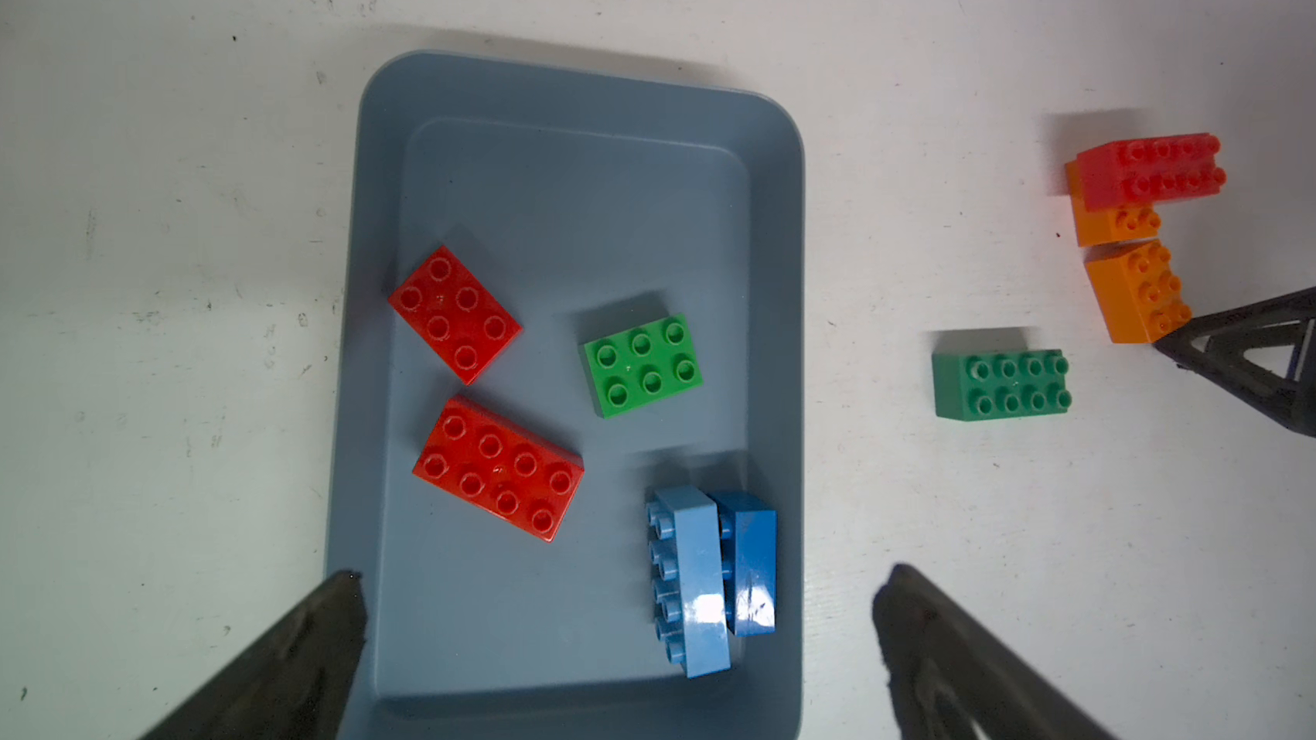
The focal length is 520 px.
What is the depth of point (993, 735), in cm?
6.7
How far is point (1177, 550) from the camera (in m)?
0.303
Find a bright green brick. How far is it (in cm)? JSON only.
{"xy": [642, 362], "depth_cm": 22.8}
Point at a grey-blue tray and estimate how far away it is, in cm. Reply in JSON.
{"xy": [611, 195], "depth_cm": 25.4}
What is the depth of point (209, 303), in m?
0.220
